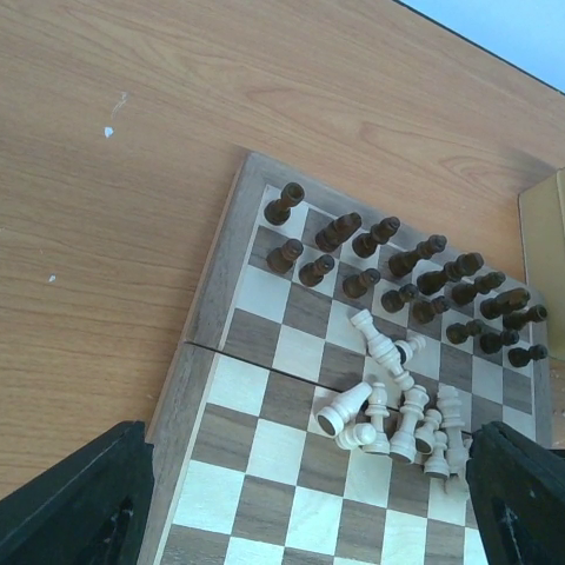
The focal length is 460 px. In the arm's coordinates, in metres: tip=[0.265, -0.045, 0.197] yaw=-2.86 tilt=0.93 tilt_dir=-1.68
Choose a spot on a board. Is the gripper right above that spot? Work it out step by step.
Board: at (256, 487)
Where the gripper would land: (165, 468)
Gap right in the picture ~ 0.047 m
Gap up in the picture ~ -0.009 m
Picture right, in the arm's axes = (cos(yaw), sin(yaw)) = (cos(-2.86), sin(-2.86)) = (-0.961, -0.278)
Picture up, in the arm's axes = (-sin(yaw), cos(yaw)) = (0.278, -0.961)
Move = gap right * picture right + gap up * picture up = 0.047 * (-0.961, -0.278) + (-0.009) * (0.278, -0.961) = (-0.048, -0.004) m
Target = tip + move = (0.265, -0.045) + (-0.048, -0.004) = (0.217, -0.049) m
Length of the move = sqrt((-0.048)**2 + (-0.004)**2) = 0.048 m
Lined up (within 0.02 m)? 0.048 >= 0.02, so no
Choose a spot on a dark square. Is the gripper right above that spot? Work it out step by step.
Dark square: at (227, 430)
Where the gripper would land: (165, 468)
Gap right in the picture ~ 0.030 m
Gap up in the picture ~ 0.020 m
Picture right, in the arm's axes = (cos(yaw), sin(yaw)) = (cos(-2.86), sin(-2.86)) = (-0.961, -0.278)
Picture up, in the arm's axes = (-sin(yaw), cos(yaw)) = (0.278, -0.961)
Move = gap right * picture right + gap up * picture up = 0.030 * (-0.961, -0.278) + 0.020 * (0.278, -0.961) = (-0.023, -0.028) m
Target = tip + move = (0.265, -0.045) + (-0.023, -0.028) = (0.242, -0.073) m
Length of the move = sqrt((-0.023)**2 + (-0.028)**2) = 0.036 m
Lined up (within 0.02 m)? 0.036 >= 0.02, so no
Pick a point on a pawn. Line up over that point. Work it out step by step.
Pawn: at (313, 271)
Where the gripper would land: (165, 468)
Gap right in the picture ~ 0.075 m
Gap up in the picture ~ 0.116 m
Picture right, in the arm's axes = (cos(yaw), sin(yaw)) = (cos(-2.86), sin(-2.86)) = (-0.961, -0.278)
Picture up, in the arm's axes = (-sin(yaw), cos(yaw)) = (0.278, -0.961)
Move = gap right * picture right + gap up * picture up = 0.075 * (-0.961, -0.278) + 0.116 * (0.278, -0.961) = (-0.040, -0.132) m
Target = tip + move = (0.265, -0.045) + (-0.040, -0.132) = (0.225, -0.177) m
Length of the move = sqrt((-0.040)**2 + (-0.132)**2) = 0.138 m
Lined up before moving (within 0.02 m)? 0.138 >= 0.02, so no
